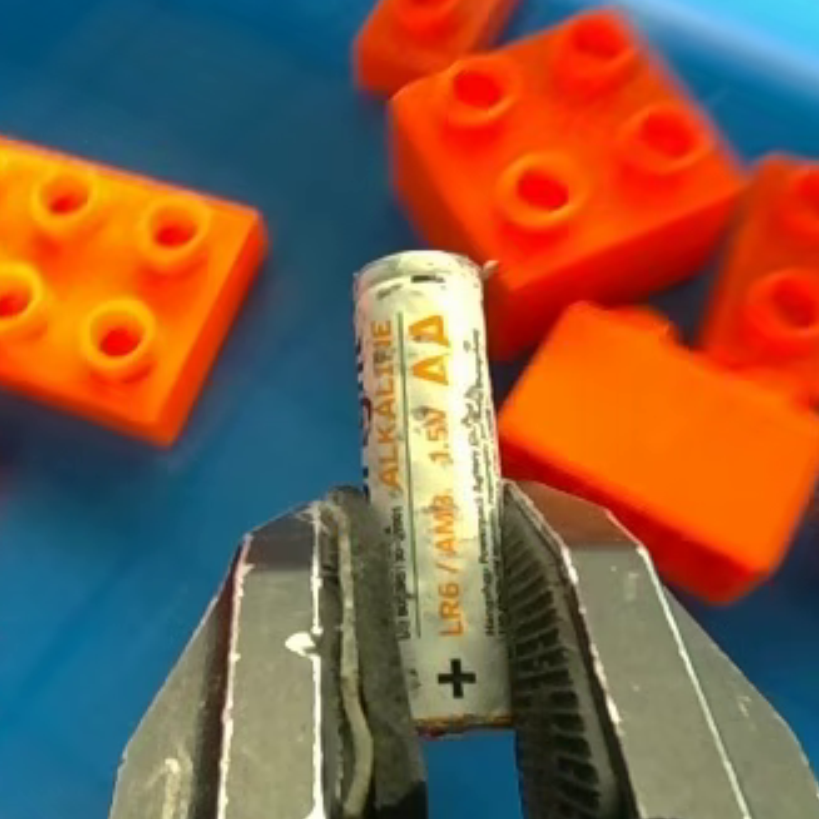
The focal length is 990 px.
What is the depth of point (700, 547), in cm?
10.3
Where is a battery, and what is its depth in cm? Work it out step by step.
Pixel: (429, 482)
Opposite edges: (409, 251), (461, 726)
Size in pixels = √((461 - 409)² + (726 - 251)²) = 478 px
Actual size ≈ 4.5 cm
Depth = focal length × actual size / size in pixels = 990 × 4.5 / 478 = 9.3 cm
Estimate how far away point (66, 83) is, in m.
0.149
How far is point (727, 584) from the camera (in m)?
0.105
